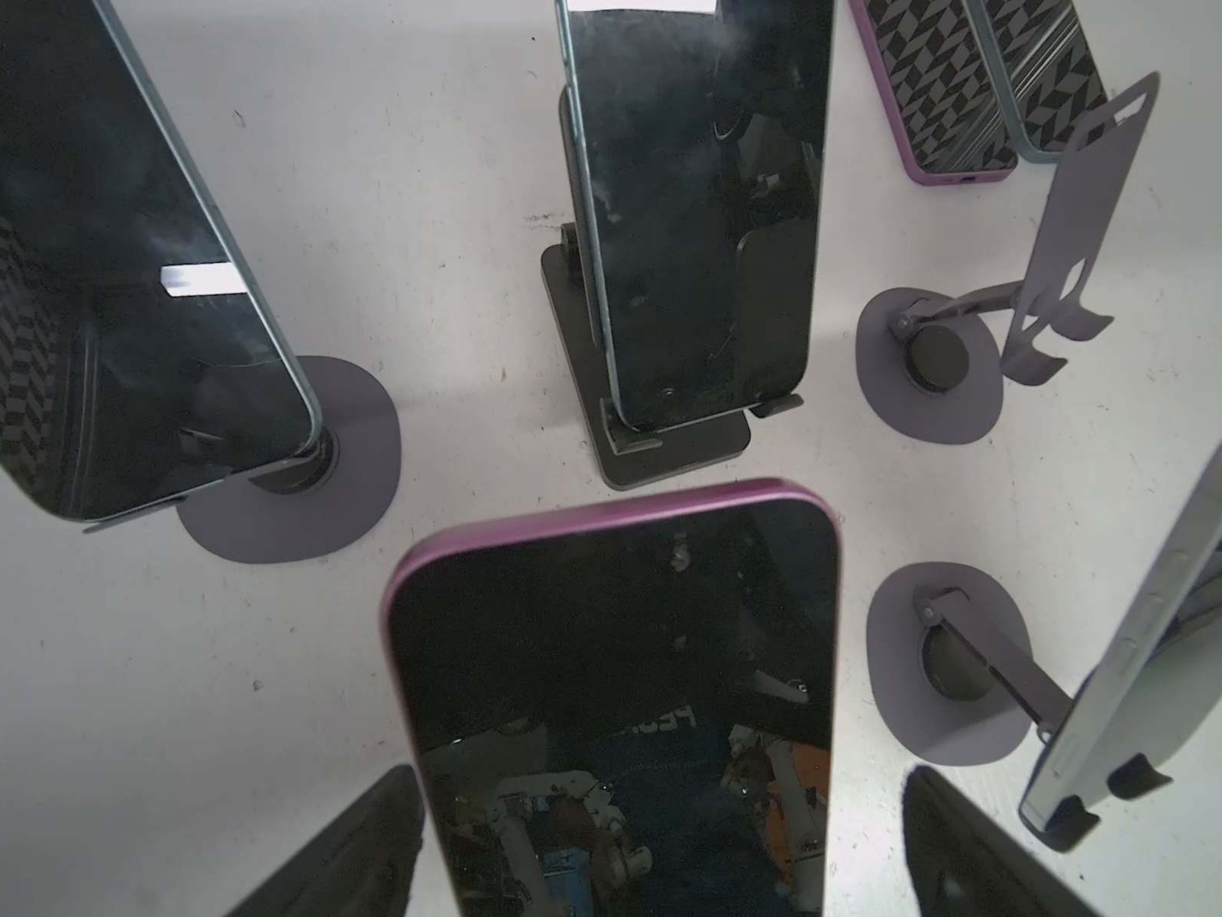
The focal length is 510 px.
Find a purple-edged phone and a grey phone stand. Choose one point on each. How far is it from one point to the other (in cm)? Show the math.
Purple-edged phone: pixel (612, 644), depth ≈ 8.3 cm
Grey phone stand: pixel (932, 367), depth ≈ 26.2 cm
Offset in the image plane ≈ 17.3 cm
Depth offset = 26.2 - 8.3 = 17.9 cm
Total distance = √(offset in the image plane² + depth offset²) = √(17.3² + 17.9²) = 24.9 cm
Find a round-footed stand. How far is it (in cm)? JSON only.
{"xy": [255, 526], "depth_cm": 20.2}
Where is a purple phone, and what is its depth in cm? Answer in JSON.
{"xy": [927, 65], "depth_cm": 31.8}
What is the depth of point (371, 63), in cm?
26.5
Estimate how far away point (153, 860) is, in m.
0.172
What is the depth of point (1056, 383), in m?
0.282
